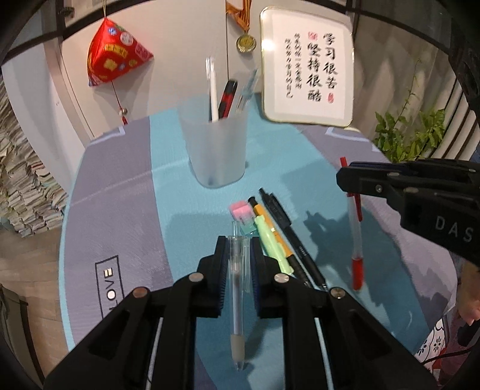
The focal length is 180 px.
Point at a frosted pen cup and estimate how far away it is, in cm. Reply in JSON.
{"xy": [215, 145], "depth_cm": 17.6}
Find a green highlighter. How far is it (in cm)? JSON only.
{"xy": [274, 249], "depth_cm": 16.5}
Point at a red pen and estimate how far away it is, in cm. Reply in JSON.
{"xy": [230, 88], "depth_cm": 17.9}
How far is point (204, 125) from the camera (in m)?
0.154
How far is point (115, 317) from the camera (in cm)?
4.7
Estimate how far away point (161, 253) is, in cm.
17.6
